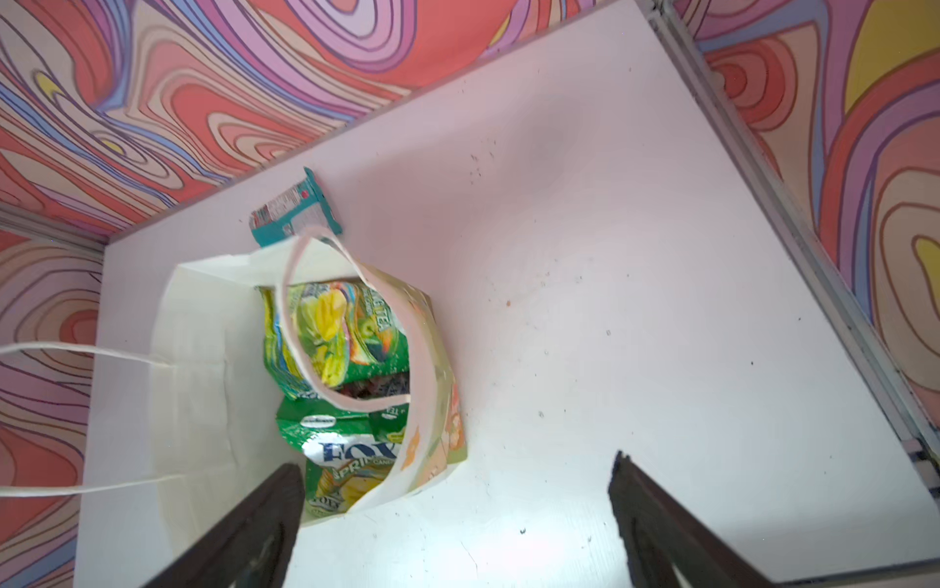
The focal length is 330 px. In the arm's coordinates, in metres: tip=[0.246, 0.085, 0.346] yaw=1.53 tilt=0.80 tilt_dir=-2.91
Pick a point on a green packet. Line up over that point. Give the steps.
Green packet: pixel (350, 335)
Going straight down, the gripper lands at: (526, 422)
Offset right in the image ~ -0.138 m
Offset up in the image ~ 0.071 m
Image right, in the arm's axes = (cos(yaw), sin(yaw)) = (cos(1.53), sin(1.53)) = (0.041, 0.999)
Image up, in the arm's axes = (-sin(yaw), cos(yaw)) = (-0.999, 0.041)
Move = offset right * image right + offset up * image up = -0.138 * (0.041, 0.999) + 0.071 * (-0.999, 0.041) = (-0.077, -0.135) m
New position = tip + move = (0.246, 0.085) + (-0.077, -0.135) = (0.169, -0.050) m
Length of the move = sqrt((-0.077)**2 + (-0.135)**2) = 0.155 m
Lined up already (within 0.02 m)? 0.155 >= 0.02, so no
